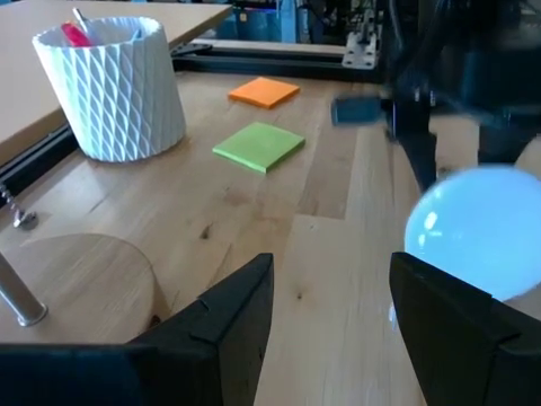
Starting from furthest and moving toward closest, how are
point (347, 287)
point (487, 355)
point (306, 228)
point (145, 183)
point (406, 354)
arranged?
point (145, 183), point (306, 228), point (347, 287), point (406, 354), point (487, 355)

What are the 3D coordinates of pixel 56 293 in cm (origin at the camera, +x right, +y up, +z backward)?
(-12.9, -5.5, -23.3)

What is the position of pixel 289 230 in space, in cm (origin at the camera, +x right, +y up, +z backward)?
(1.7, -2.4, -31.6)

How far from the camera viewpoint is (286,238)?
1.012 feet

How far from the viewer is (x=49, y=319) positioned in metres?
0.218

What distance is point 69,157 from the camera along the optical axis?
43.0 centimetres

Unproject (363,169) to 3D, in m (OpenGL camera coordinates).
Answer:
(0.099, 0.035, -0.381)

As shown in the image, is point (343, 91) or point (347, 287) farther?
point (343, 91)

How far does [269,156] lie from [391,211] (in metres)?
0.146

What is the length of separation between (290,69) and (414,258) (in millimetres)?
534

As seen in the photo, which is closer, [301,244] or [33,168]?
[301,244]

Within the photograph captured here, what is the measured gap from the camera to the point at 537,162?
14.73 inches

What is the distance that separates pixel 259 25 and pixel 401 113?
2.088 m

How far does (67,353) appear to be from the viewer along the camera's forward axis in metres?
0.036

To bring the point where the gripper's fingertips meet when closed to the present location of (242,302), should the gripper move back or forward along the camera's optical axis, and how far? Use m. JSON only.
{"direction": "back", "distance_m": 0.036}

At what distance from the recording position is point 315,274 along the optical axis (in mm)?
276

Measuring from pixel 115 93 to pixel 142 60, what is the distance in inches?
1.60

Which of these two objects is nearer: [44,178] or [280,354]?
[280,354]

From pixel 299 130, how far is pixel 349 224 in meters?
0.179

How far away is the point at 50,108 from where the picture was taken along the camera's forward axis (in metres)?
0.556

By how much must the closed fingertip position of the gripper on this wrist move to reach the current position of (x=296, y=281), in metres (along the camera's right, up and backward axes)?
(0.000, -0.039, -0.164)

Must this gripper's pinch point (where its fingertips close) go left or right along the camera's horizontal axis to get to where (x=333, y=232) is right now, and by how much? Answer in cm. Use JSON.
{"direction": "right", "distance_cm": 3.4}

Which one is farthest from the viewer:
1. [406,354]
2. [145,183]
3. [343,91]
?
[343,91]

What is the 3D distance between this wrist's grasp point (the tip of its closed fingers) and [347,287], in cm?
16.7

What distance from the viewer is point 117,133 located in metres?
0.388

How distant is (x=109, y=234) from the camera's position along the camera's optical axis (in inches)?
12.80
